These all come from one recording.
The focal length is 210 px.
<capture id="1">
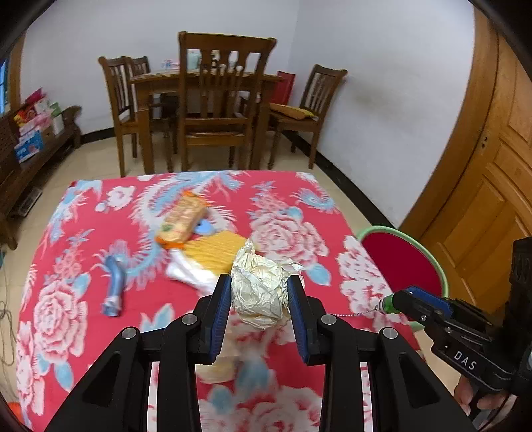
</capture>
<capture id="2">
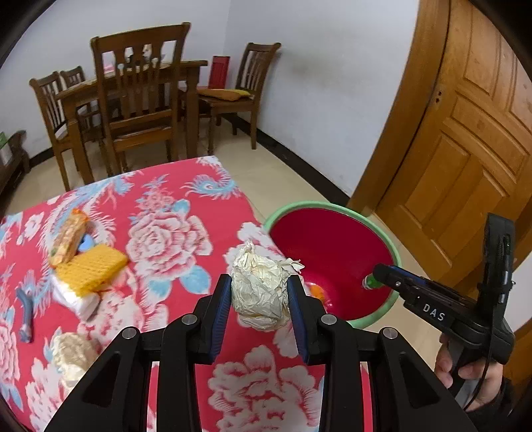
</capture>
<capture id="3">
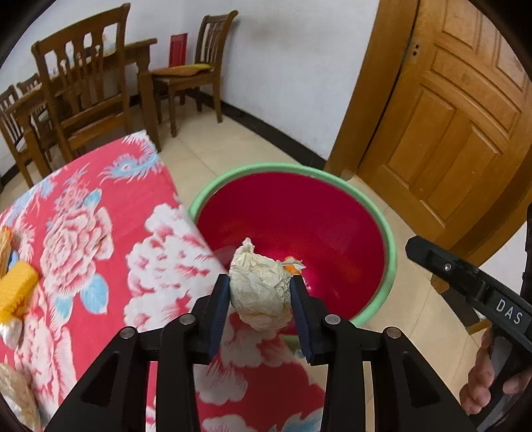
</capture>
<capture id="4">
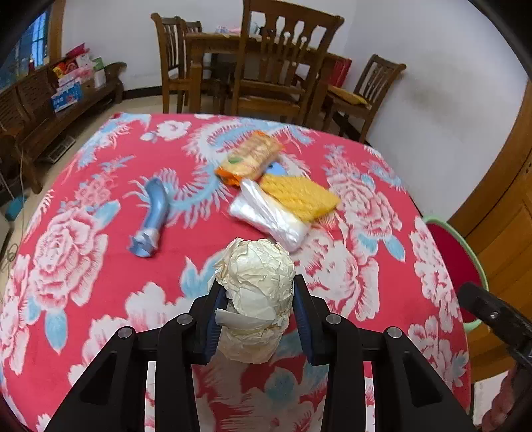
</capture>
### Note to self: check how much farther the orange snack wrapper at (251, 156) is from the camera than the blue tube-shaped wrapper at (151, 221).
around 0.060 m

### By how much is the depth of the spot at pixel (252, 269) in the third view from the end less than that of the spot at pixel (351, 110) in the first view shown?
1.163 m

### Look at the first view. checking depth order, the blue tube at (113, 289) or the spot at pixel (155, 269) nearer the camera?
the blue tube at (113, 289)

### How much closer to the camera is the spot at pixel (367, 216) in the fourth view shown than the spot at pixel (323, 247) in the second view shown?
0.224 m

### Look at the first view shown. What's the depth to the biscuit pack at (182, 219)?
around 0.266 m

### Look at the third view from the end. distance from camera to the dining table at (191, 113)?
around 1.025 m

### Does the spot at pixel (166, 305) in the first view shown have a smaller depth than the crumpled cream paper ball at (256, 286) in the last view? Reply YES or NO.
NO

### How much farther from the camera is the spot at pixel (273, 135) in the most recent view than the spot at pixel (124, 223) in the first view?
0.047 m

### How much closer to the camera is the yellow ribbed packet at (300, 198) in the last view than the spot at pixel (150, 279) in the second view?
0.031 m

